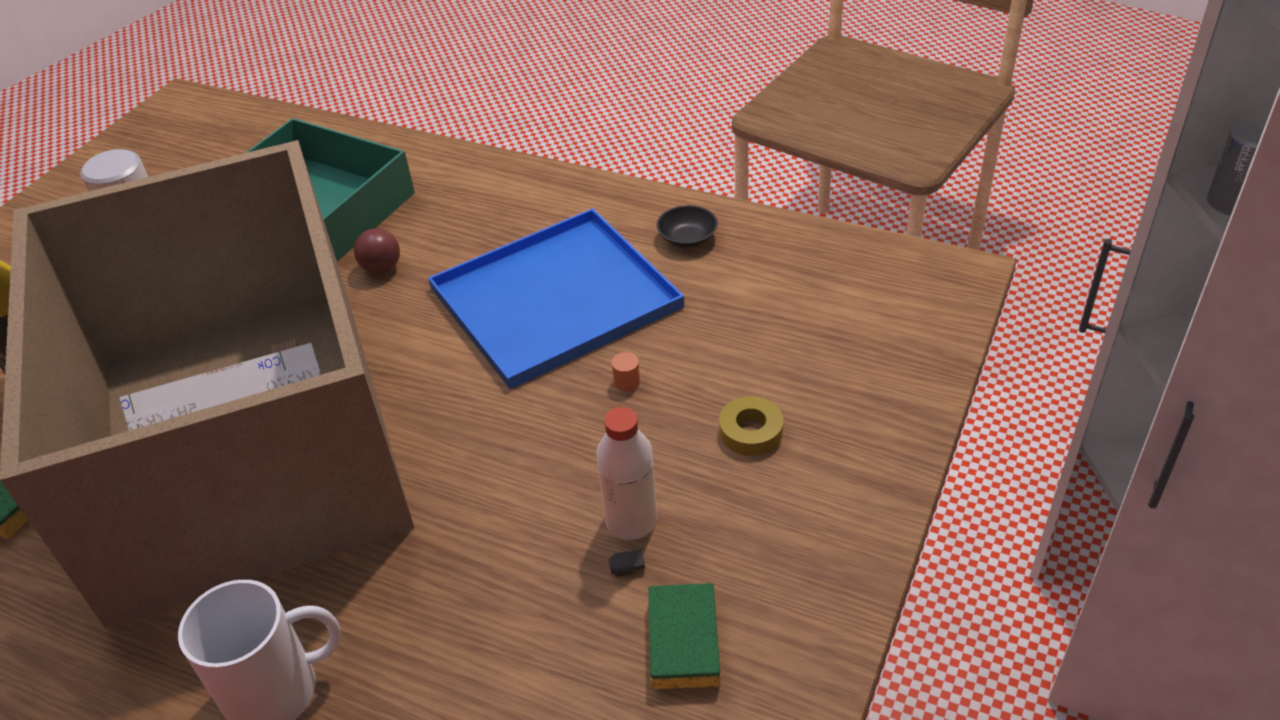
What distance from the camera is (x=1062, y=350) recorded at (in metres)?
2.355

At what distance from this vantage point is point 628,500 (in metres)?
1.064

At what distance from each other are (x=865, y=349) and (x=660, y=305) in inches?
9.51

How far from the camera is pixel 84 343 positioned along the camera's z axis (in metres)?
1.254

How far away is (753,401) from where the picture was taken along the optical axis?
1.204 meters

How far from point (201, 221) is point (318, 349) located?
0.633 ft

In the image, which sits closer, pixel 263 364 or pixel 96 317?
pixel 263 364

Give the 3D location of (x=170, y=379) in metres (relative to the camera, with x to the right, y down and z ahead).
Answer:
(-0.543, 0.023, 1.306)

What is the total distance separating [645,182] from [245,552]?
0.734m

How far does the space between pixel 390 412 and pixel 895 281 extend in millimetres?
613

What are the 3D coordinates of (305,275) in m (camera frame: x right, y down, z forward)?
(-0.402, -0.101, 1.355)

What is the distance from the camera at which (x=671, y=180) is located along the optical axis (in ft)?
9.420

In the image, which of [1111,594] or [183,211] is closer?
[183,211]

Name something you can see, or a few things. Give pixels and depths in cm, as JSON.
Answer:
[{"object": "tray", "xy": [554, 296], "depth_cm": 137.0}, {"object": "mug", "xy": [262, 672], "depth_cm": 92.9}]

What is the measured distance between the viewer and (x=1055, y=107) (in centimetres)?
300.3

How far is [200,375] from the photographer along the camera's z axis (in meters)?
1.172

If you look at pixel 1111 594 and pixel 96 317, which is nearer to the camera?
pixel 96 317

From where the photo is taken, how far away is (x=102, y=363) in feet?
4.287
